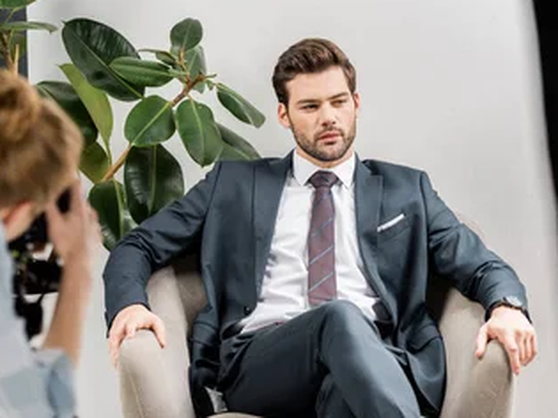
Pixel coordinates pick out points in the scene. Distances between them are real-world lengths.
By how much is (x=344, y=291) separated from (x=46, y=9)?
4.90 ft

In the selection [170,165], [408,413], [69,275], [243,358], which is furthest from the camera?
[170,165]

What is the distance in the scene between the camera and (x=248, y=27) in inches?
129

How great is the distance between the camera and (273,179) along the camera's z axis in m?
2.70

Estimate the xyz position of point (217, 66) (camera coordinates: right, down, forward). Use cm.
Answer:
(-18, -40, 330)

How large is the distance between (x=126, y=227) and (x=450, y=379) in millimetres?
996

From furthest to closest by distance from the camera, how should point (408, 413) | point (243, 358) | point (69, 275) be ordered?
point (243, 358)
point (408, 413)
point (69, 275)

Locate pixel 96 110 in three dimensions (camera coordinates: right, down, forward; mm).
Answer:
(-467, -252, 2981)

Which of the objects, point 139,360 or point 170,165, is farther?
point 170,165

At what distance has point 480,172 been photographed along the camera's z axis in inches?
120

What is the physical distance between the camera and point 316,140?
266 cm

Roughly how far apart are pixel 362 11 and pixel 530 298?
0.87 meters

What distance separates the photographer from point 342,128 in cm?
265

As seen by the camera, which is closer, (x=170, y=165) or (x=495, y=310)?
(x=495, y=310)

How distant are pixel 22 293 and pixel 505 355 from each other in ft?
4.04

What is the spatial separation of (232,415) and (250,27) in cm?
135

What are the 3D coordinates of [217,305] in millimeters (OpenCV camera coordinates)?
(-138, 214, 2588)

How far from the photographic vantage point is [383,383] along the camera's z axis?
6.91 ft

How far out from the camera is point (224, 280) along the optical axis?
2608 millimetres

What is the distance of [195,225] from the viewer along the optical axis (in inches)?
104

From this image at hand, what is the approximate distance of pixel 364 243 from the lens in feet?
8.52

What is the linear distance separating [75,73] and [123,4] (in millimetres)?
490

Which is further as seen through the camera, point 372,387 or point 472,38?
point 472,38
